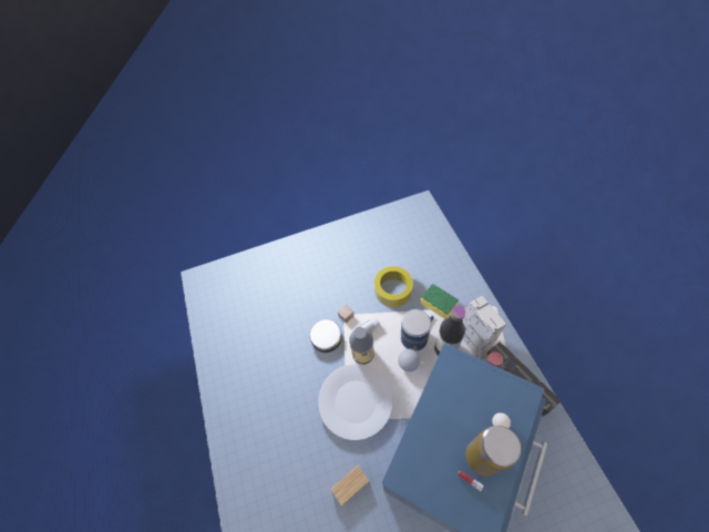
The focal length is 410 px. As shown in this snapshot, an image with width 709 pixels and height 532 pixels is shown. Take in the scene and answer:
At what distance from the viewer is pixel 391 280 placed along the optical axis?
1.210 m

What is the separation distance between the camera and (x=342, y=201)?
2312mm

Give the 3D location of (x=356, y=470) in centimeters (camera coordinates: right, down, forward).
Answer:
(0.4, 46.1, 93.1)

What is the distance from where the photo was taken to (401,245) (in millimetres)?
1272

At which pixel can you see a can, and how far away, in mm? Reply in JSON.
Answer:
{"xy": [326, 336], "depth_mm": 1096}

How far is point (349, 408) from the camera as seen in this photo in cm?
102.5

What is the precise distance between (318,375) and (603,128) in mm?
2383

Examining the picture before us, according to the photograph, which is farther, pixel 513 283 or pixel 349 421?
pixel 513 283

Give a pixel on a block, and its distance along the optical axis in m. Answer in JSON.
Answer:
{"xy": [349, 484], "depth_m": 0.917}

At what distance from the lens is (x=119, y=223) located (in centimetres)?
233.9

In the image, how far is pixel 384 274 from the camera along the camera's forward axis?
1174 millimetres

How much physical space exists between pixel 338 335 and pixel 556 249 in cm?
144.5

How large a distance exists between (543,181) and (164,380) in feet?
7.158

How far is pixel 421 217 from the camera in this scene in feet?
4.338

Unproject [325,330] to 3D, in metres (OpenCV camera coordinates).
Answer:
(-0.079, 0.174, 1.105)

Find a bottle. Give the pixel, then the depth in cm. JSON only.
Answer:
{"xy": [451, 329], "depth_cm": 93.8}

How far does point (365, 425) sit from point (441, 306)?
0.364 m

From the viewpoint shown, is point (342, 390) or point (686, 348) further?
point (686, 348)

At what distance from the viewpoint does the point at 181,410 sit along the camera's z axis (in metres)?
1.767

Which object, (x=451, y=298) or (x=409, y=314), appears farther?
(x=451, y=298)
